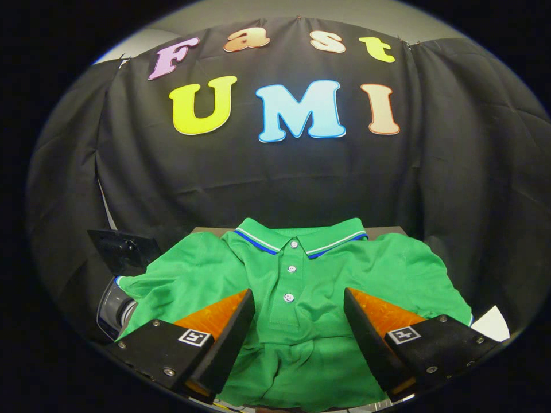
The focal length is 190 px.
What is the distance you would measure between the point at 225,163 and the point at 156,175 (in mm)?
364

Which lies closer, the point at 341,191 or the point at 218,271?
the point at 218,271

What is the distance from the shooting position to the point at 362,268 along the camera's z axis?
0.570ft

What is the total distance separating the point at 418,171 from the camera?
28.10 inches

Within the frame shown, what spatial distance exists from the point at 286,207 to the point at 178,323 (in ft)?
2.570

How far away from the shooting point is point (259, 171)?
80.3 centimetres

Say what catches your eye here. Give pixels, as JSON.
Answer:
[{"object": "shirt", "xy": [297, 275]}]

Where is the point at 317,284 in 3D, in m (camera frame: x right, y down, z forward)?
(0.040, 0.088, 0.167)

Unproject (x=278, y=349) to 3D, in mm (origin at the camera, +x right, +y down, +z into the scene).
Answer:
(-3, 128, 106)

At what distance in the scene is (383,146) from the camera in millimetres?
716

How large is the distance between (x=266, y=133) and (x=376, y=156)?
50.6cm

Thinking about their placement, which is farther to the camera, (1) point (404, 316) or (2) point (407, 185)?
(2) point (407, 185)

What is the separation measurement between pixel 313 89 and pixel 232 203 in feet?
2.257

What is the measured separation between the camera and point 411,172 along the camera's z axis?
74.3 cm

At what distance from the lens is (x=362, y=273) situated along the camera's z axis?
16.7cm

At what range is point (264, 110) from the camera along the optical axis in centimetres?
70.8

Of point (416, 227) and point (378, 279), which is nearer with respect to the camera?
point (378, 279)

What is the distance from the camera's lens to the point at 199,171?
0.796m
